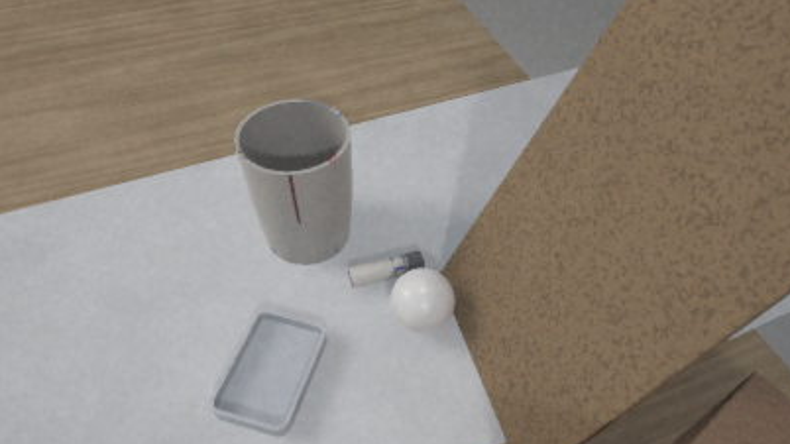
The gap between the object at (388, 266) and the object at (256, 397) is 35mm.
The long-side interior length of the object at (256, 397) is 64mm.
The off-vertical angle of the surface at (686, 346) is 22 degrees.
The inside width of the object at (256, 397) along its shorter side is 42mm.
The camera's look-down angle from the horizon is 49 degrees.
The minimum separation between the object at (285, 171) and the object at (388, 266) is 19mm.
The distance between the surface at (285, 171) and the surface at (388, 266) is 96mm.
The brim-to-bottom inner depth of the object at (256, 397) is 8mm.
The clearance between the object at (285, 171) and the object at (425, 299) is 54mm.
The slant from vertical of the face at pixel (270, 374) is 90 degrees.
